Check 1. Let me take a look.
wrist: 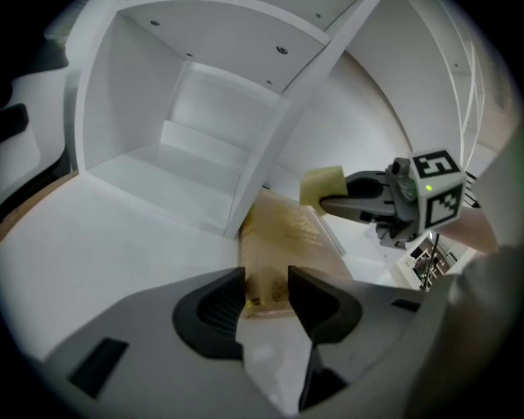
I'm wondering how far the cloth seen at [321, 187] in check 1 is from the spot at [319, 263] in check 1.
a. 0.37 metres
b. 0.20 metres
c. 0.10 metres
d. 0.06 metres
c. 0.10 metres
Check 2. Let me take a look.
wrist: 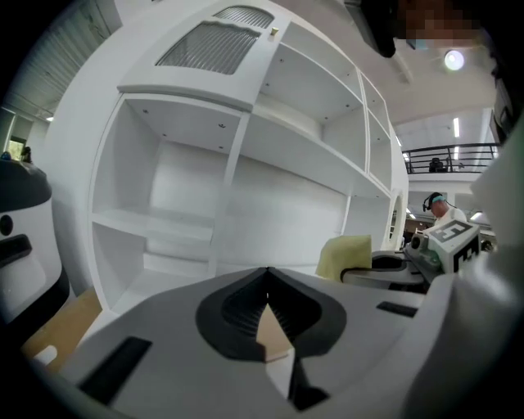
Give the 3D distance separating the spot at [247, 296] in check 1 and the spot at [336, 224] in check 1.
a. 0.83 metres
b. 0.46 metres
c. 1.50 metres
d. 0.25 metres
b. 0.46 metres
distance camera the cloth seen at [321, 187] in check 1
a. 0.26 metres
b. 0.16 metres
b. 0.16 metres
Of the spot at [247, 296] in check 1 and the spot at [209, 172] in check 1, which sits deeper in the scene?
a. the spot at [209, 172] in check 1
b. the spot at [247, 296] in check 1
a. the spot at [209, 172] in check 1
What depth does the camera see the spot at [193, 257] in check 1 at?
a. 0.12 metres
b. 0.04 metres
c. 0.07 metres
a. 0.12 metres
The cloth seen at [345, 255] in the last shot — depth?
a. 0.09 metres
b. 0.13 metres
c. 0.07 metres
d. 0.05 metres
b. 0.13 metres
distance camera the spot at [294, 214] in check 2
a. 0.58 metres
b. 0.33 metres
a. 0.58 metres
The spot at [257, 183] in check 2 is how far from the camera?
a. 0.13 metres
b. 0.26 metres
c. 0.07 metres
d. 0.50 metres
d. 0.50 metres
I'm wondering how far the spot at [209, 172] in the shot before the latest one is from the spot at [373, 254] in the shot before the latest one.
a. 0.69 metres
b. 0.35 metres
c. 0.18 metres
a. 0.69 metres
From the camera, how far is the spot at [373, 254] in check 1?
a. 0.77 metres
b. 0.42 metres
b. 0.42 metres
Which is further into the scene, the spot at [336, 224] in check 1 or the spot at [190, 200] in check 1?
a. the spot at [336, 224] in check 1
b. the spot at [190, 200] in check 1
a. the spot at [336, 224] in check 1
